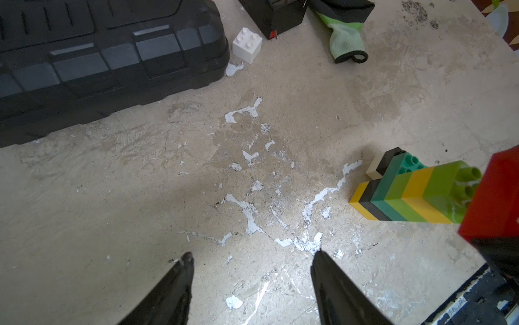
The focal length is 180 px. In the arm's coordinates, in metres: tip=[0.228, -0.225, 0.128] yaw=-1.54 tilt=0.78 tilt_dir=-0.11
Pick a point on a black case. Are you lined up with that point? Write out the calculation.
Black case: at (98, 56)
Going straight down, the gripper lands at: (243, 240)
Offset right in the picture ≈ -0.134 m
Offset up in the picture ≈ 0.148 m
Picture right, in the arm's axes = (cos(yaw), sin(yaw)) = (cos(-1.54), sin(-1.54)) = (0.031, -1.000)
Picture up, in the arm's axes = (-sin(yaw), cos(yaw)) = (1.000, 0.031)
Move = offset right × picture right + offset up × picture up = -0.134 × (0.031, -1.000) + 0.148 × (1.000, 0.031) = (0.144, 0.139) m
New position = tip + move = (0.228, -0.225) + (0.144, 0.139) = (0.372, -0.086) m
Distance to move = √(0.144² + 0.139²) = 0.200 m
Lined up (within 0.02 m)? 0.200 ≥ 0.02, so no
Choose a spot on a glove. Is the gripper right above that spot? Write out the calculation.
Glove: at (342, 36)
Going straight down, the gripper lands at: (243, 240)
Offset right in the picture ≈ 0.144 m
Offset up in the picture ≈ 0.268 m
Picture right, in the arm's axes = (cos(yaw), sin(yaw)) = (cos(-1.54), sin(-1.54)) = (0.031, -1.000)
Picture up, in the arm's axes = (-sin(yaw), cos(yaw)) = (1.000, 0.031)
Move = offset right × picture right + offset up × picture up = 0.144 × (0.031, -1.000) + 0.268 × (1.000, 0.031) = (0.272, -0.136) m
New position = tip + move = (0.228, -0.225) + (0.272, -0.136) = (0.500, -0.361) m
Distance to move = √(0.272² + (-0.136)²) = 0.304 m
Lined up (within 0.02 m)? 0.304 ≥ 0.02, so no
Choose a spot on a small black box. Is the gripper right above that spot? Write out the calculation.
Small black box: at (275, 14)
Going straight down, the gripper lands at: (243, 240)
Offset right in the picture ≈ 0.036 m
Offset up in the picture ≈ 0.271 m
Picture right, in the arm's axes = (cos(yaw), sin(yaw)) = (cos(-1.54), sin(-1.54)) = (0.031, -1.000)
Picture up, in the arm's axes = (-sin(yaw), cos(yaw)) = (1.000, 0.031)
Move = offset right × picture right + offset up × picture up = 0.036 × (0.031, -1.000) + 0.271 × (1.000, 0.031) = (0.272, -0.028) m
New position = tip + move = (0.228, -0.225) + (0.272, -0.028) = (0.500, -0.253) m
Distance to move = √(0.272² + (-0.028)²) = 0.273 m
Lined up (within 0.02 m)? 0.273 ≥ 0.02, so no
